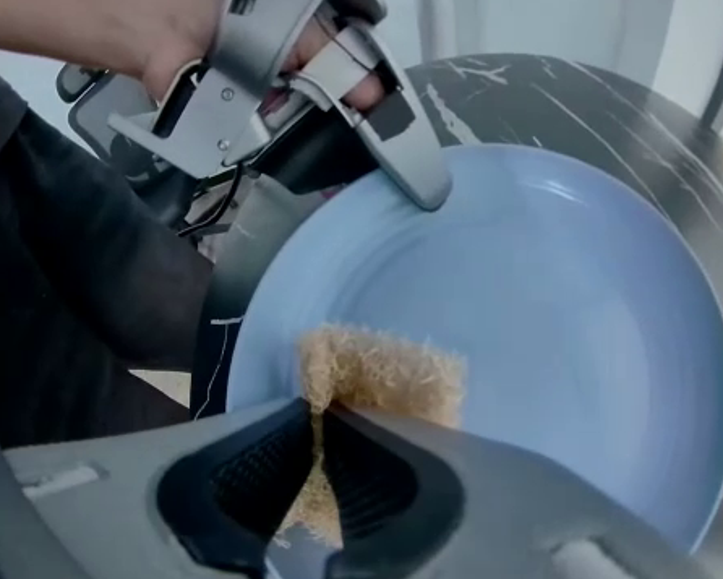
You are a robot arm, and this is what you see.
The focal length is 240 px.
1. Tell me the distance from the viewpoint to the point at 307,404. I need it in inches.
The depth is 4.0 inches.
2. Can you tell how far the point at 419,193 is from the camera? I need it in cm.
Maybe 13.2 centimeters.
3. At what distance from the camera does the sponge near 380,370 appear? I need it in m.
Roughly 0.113 meters.
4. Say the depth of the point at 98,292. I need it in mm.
Its depth is about 170 millimeters.
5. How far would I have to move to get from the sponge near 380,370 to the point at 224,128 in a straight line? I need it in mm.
approx 128 millimeters
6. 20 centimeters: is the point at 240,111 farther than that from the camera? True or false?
false
